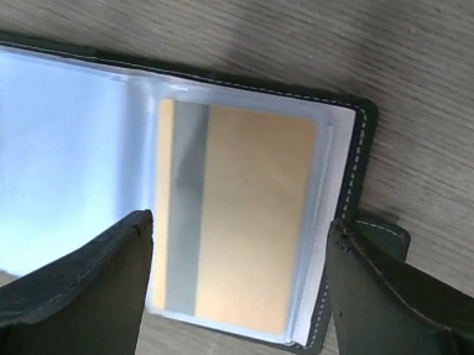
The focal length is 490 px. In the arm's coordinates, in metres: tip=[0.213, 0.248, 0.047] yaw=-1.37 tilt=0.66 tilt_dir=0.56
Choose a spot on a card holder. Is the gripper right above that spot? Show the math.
Card holder: pixel (86, 136)
Where the gripper would land: (255, 204)
Gap right in the image ≈ -0.065 m
Gap up in the image ≈ 0.020 m
Image right, in the arm's axes = (cos(yaw), sin(yaw)) = (cos(-1.37), sin(-1.37)) = (0.199, -0.980)
Image up, in the arm's axes = (-sin(yaw), cos(yaw)) = (0.980, 0.199)
Move = gap right × image right + gap up × image up = -0.065 × (0.199, -0.980) + 0.020 × (0.980, 0.199) = (0.007, 0.068) m
New position = tip + move = (0.213, 0.248) + (0.007, 0.068) = (0.220, 0.316) m
Length of the move = √(0.007² + 0.068²) = 0.068 m
Lined up (within 0.02 m)? 0.068 ≥ 0.02, so no
